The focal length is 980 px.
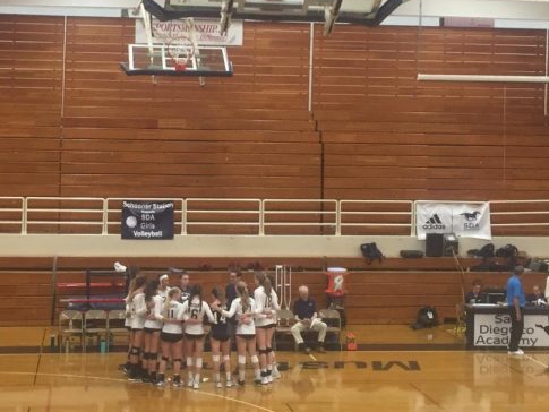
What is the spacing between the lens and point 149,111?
2555 centimetres

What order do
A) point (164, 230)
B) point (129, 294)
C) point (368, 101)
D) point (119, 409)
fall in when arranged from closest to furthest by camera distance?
point (119, 409)
point (129, 294)
point (164, 230)
point (368, 101)

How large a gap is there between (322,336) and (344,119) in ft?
27.5

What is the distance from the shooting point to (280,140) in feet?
82.8

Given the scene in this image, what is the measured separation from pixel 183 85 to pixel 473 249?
8640 mm

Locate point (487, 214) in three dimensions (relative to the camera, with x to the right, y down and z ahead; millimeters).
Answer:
(5072, 203, 23377)

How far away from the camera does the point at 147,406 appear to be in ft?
45.5

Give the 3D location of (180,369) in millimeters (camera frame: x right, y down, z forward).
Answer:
(-1561, 2718, 16287)

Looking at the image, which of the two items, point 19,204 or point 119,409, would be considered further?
point 19,204

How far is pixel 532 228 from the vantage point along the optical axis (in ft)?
82.6

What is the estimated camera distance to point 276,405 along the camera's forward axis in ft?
45.9

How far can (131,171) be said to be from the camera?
24.6 m

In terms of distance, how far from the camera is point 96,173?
965 inches

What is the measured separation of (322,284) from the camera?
22651 mm

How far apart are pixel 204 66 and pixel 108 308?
5.79 m

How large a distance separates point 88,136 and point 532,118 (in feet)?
38.6

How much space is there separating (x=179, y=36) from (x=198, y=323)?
323 inches

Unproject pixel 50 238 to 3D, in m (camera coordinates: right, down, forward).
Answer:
(-5.04, 0.73, 22.06)

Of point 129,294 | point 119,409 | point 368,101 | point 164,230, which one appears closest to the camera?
point 119,409

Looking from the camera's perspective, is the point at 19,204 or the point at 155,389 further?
the point at 19,204

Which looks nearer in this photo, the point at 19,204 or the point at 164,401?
the point at 164,401

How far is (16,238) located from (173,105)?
587 cm

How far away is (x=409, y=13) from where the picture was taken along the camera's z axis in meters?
24.8
